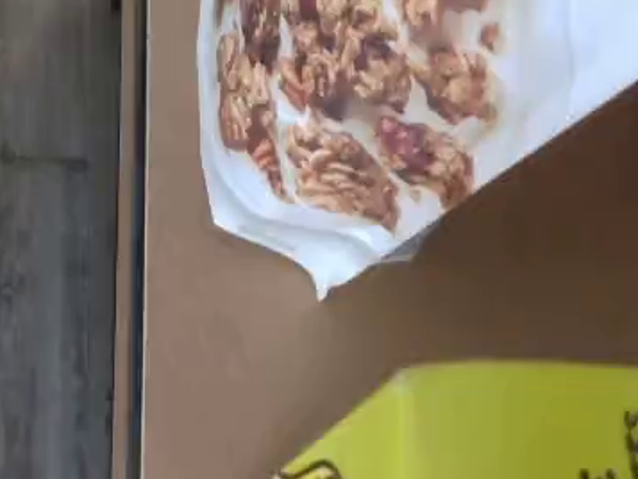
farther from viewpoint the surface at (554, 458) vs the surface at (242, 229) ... surface at (242, 229)
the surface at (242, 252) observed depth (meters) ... 0.283
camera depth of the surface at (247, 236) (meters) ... 0.277
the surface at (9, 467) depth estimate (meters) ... 0.939
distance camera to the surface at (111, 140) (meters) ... 1.080
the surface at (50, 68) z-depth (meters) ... 1.096
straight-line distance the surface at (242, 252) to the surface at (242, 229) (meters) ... 0.010
